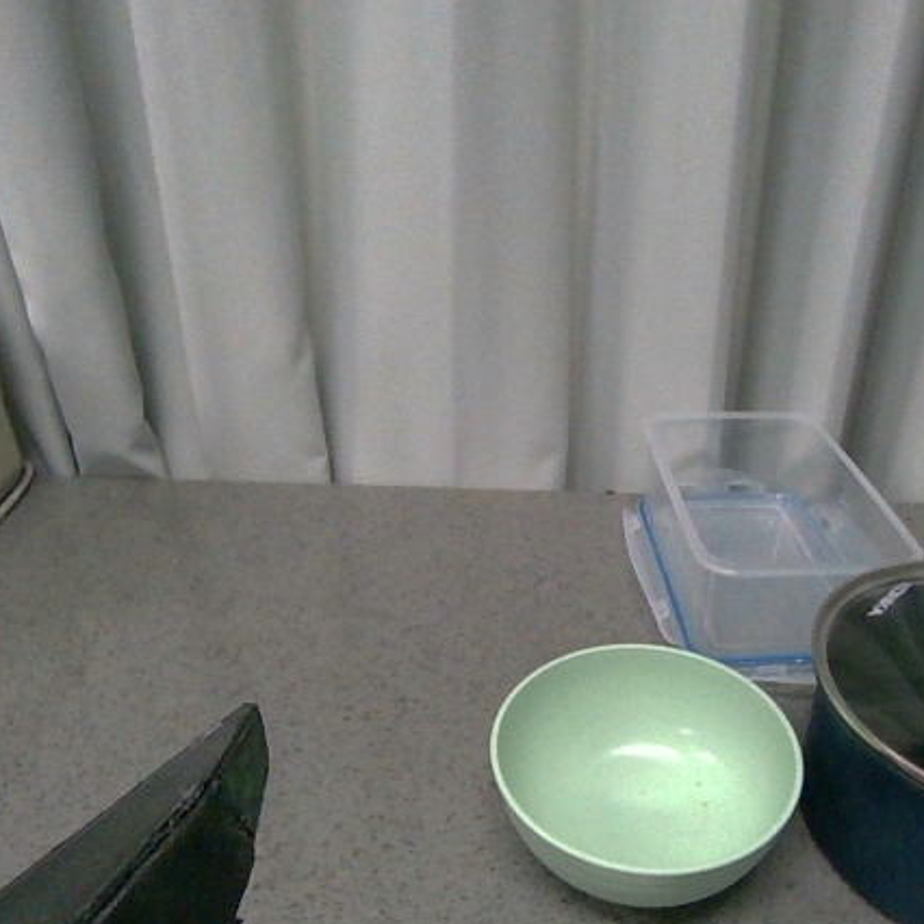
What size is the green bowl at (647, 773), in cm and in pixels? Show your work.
True size ~ 13.8 cm
Opposite edges: (542, 667), (748, 872)
Apparent size = sqrt((748 - 542)**2 + (872 - 667)**2) = 291 px
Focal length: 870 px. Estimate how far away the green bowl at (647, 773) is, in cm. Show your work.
Depth = focal length * true size / apparent size = 870 * 13.8 / 291 = 41.3 cm
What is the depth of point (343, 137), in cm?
57.7
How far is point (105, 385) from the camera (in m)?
0.66
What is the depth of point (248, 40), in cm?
54.1
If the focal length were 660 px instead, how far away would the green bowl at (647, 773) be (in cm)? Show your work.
Depth = focal length * true size / apparent size = 660 * 13.8 / 291 = 31.3 cm
